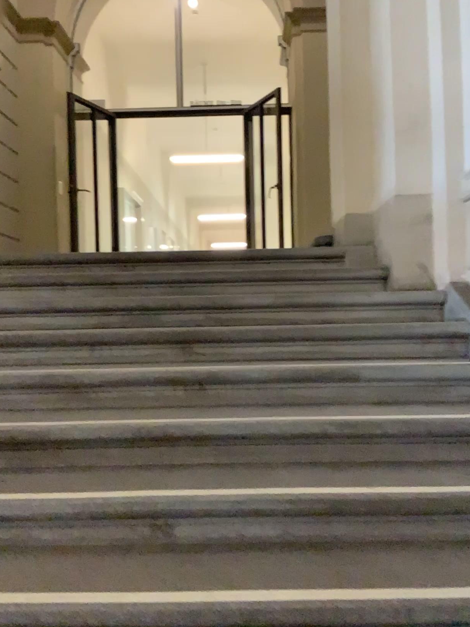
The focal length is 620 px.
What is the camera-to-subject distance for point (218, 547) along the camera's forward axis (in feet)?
5.43

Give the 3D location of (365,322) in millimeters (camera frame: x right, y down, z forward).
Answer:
(580, 39, 2740)

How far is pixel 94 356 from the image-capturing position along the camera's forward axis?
2533 millimetres

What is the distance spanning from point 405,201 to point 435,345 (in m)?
0.86

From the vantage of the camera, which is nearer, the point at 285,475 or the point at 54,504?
the point at 54,504

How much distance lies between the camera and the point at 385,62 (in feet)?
10.3

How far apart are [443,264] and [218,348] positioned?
1.20 m

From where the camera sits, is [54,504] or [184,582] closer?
[184,582]

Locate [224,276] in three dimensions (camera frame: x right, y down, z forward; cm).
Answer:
(-6, -20, 331)

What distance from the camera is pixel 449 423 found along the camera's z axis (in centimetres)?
202

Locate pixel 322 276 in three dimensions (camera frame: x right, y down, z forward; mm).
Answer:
(467, -199, 3298)

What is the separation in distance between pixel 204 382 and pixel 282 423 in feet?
1.36

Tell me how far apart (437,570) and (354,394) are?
82 centimetres

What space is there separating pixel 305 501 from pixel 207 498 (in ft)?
0.88

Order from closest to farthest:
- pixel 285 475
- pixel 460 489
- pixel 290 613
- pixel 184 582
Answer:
pixel 290 613, pixel 184 582, pixel 460 489, pixel 285 475

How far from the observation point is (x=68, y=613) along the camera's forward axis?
1369mm

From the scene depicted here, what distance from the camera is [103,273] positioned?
11.0 ft

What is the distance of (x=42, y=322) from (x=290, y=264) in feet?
4.64

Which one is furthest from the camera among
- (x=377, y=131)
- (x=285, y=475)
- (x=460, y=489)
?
(x=377, y=131)

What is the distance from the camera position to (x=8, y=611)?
137cm

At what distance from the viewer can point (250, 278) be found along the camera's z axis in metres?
3.26

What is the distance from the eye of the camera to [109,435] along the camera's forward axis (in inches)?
81.2

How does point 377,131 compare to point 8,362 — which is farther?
point 377,131
